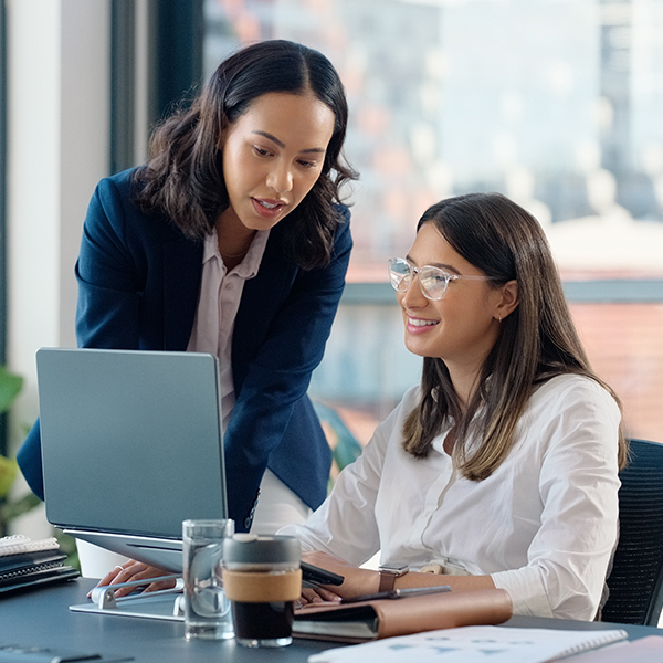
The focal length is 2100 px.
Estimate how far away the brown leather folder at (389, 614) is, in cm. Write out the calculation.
Edges: (292, 627), (512, 608)
Physical size across the line of sight ≈ 25.0 cm
Apparent size = √((512 − 292)² + (627 − 608)²) = 221 px
Depth = focal length × physical size ÷ apparent size = 2100 × 25.0 ÷ 221 = 237.6 cm
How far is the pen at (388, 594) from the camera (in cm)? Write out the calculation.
Edges: (340, 602), (449, 586)
Physical size across the line of sight ≈ 12.9 cm
Apparent size = √((449 − 340)² + (602 − 586)²) = 110 px
Depth = focal length × physical size ÷ apparent size = 2100 × 12.9 ÷ 110 = 246.3 cm
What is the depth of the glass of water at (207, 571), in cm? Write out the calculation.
Edges: (208, 519), (208, 639)
Physical size across the line of sight ≈ 13.9 cm
Apparent size = 639 − 519 = 120 px
Depth = focal length × physical size ÷ apparent size = 2100 × 13.9 ÷ 120 = 243.2 cm
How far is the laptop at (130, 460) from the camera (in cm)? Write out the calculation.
Edges: (161, 352), (161, 570)
Physical size across the line of sight ≈ 26.5 cm
Apparent size = 570 − 352 = 218 px
Depth = focal length × physical size ÷ apparent size = 2100 × 26.5 ÷ 218 = 255.3 cm
